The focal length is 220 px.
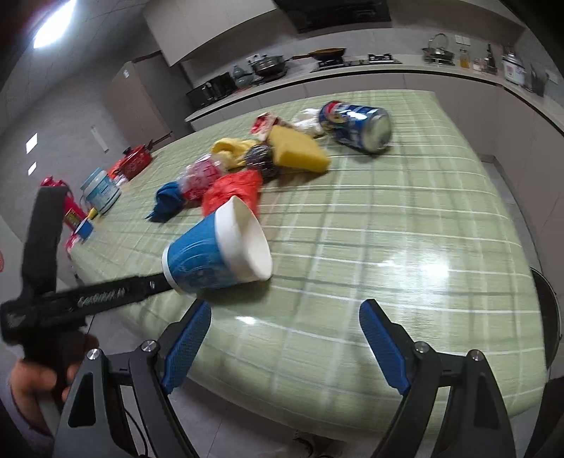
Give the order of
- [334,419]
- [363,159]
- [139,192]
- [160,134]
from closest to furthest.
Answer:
1. [334,419]
2. [363,159]
3. [139,192]
4. [160,134]

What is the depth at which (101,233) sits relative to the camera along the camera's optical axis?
49.6cm

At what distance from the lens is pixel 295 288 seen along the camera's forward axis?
0.177m

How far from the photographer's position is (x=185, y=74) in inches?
74.60

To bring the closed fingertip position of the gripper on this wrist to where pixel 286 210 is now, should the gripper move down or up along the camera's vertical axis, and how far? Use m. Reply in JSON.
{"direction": "up", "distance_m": 0.072}

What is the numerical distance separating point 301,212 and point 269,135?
0.152 meters

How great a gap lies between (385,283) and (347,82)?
1706 mm

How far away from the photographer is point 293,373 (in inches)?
5.14

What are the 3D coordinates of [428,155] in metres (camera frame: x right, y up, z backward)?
(0.192, 0.115, -0.225)

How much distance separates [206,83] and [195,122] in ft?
1.532

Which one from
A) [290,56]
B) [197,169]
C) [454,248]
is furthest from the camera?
[290,56]

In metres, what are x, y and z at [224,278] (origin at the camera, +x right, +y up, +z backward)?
(-0.047, -0.029, -0.166)

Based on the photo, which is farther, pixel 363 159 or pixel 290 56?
pixel 290 56

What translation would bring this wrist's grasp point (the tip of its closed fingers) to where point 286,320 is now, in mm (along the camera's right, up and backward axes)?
(1, -23, -30)

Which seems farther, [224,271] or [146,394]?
[224,271]

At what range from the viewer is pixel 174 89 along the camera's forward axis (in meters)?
1.823

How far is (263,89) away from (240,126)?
1.384 meters

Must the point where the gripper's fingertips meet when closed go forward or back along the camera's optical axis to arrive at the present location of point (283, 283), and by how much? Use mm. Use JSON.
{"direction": "forward", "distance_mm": 54}

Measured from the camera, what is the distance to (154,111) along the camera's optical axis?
169.4 cm

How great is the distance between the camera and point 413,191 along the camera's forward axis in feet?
0.650

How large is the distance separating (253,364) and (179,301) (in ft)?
0.369

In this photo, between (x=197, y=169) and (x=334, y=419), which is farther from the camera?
(x=197, y=169)

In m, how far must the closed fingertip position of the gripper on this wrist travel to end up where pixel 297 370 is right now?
0.053

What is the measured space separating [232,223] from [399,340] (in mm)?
131

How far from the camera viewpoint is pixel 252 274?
0.537 ft

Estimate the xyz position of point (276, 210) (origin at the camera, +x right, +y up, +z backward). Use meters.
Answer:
(-0.009, 0.037, -0.250)

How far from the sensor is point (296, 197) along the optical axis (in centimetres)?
25.4
